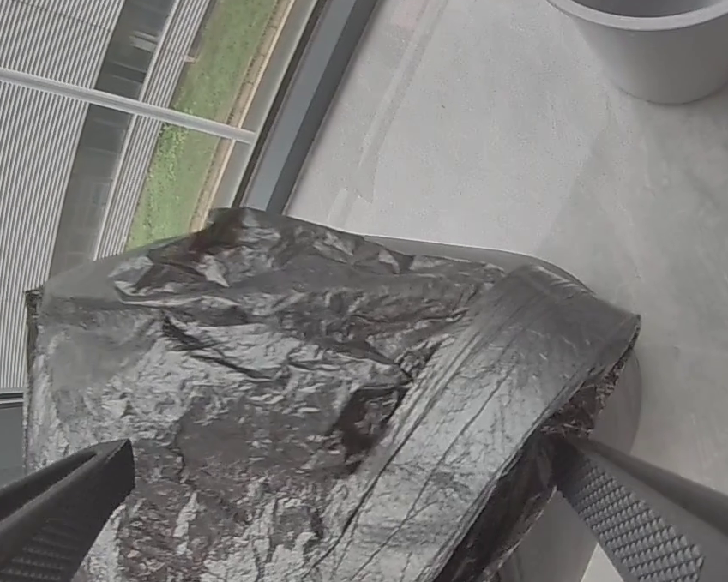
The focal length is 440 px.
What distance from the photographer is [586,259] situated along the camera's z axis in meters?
0.50

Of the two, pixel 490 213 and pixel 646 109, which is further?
pixel 490 213

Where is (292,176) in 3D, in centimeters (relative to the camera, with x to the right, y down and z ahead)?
(-12.7, -20.4, 77.1)

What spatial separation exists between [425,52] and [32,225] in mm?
663

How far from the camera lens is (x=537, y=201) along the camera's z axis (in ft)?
1.74

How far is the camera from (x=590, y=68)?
1.561 ft

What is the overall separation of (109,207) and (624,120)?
0.75m

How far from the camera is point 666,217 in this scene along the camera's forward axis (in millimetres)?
440

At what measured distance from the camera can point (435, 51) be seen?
60.9cm

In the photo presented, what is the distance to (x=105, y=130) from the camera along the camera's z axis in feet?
1.86

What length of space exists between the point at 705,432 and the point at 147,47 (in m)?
0.86

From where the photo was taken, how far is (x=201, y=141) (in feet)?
2.27

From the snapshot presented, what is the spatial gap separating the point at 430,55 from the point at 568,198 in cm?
30.7

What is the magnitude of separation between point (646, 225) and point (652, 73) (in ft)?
0.58

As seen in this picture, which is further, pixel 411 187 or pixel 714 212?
pixel 411 187

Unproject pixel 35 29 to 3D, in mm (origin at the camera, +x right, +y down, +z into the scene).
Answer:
(-421, -322, 417)

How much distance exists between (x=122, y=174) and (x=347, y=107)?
39.1cm

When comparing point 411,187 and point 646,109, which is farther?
point 411,187

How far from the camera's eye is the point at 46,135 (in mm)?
508

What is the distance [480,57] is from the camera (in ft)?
1.86

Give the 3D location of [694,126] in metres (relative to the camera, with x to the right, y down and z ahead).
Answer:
(0.373, -0.170, 0.410)
